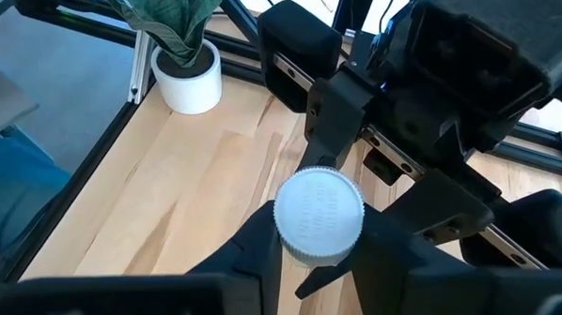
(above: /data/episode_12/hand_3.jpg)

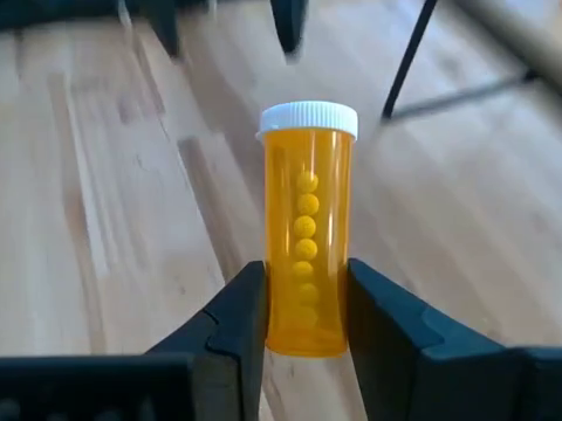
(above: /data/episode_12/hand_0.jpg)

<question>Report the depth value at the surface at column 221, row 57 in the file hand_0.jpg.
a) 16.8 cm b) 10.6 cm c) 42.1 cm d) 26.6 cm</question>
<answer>c)</answer>
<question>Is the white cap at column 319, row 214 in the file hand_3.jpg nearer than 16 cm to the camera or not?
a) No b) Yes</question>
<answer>b)</answer>
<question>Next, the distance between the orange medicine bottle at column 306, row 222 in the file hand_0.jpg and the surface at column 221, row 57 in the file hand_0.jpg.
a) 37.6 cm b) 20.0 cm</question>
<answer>a)</answer>
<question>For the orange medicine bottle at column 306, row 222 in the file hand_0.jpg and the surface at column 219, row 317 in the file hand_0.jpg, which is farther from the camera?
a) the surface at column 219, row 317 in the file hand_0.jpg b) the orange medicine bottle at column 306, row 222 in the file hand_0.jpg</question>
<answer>b)</answer>
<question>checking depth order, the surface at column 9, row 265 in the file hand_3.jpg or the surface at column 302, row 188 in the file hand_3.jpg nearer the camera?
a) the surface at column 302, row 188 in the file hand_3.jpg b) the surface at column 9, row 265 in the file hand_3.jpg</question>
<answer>a)</answer>
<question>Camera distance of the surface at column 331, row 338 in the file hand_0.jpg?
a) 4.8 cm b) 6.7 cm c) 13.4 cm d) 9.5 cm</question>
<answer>d)</answer>
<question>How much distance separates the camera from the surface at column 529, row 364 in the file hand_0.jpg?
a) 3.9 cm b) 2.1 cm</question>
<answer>a)</answer>
